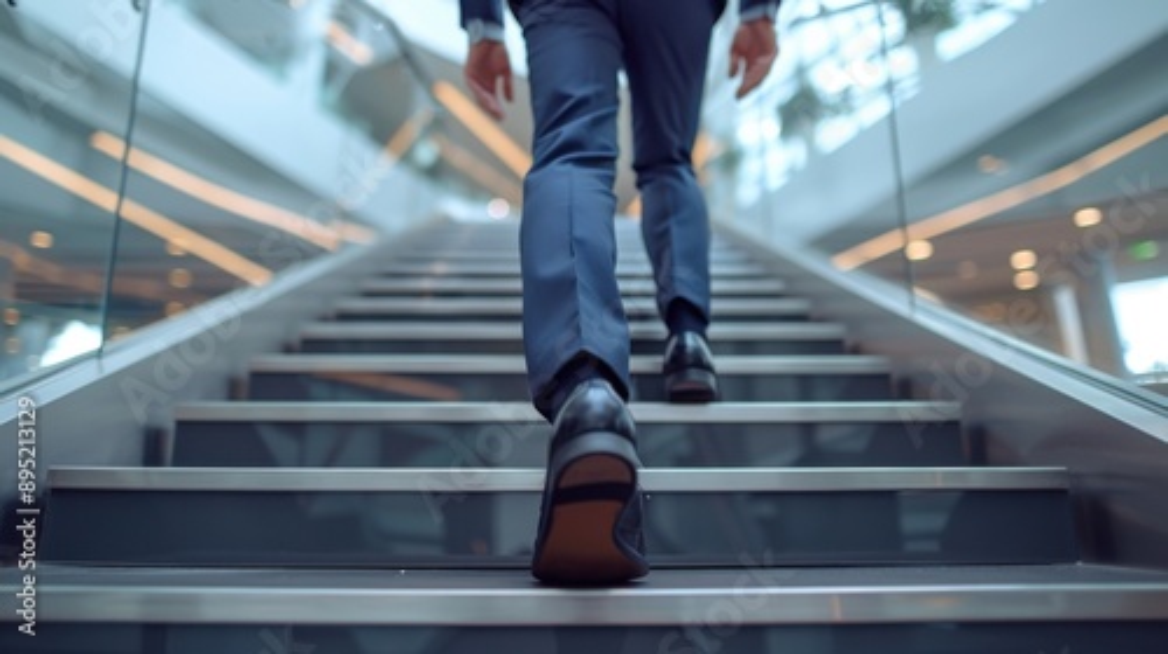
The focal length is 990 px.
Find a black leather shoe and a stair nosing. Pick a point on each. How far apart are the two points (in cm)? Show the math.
Black leather shoe: at (592, 494), depth ≈ 108.8 cm
Stair nosing: at (533, 482), depth ≈ 146.5 cm
Offset in the image plane ≈ 9.5 cm
Depth offset = 146.5 − 108.8 = 37.7 cm
Total distance = √(offset in the image plane² + depth offset²) = √(9.5² + 37.7²) = 38.9 cm
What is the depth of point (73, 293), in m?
1.75
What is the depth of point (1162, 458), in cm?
134.9
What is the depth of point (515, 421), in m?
1.73
